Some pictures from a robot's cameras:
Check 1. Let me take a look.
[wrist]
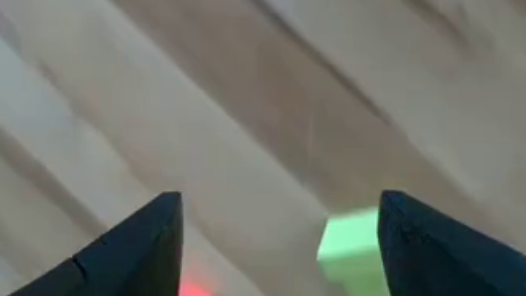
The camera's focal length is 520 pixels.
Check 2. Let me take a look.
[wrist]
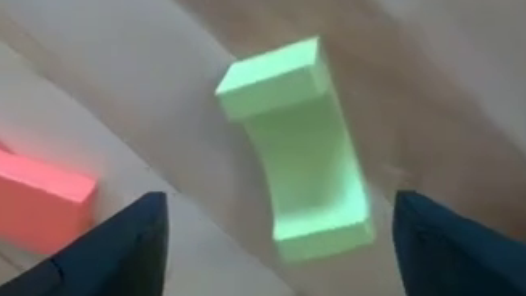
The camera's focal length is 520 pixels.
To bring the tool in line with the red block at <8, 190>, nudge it left.
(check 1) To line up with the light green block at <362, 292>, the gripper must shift right.
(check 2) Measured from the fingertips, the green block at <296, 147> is 5 cm away.
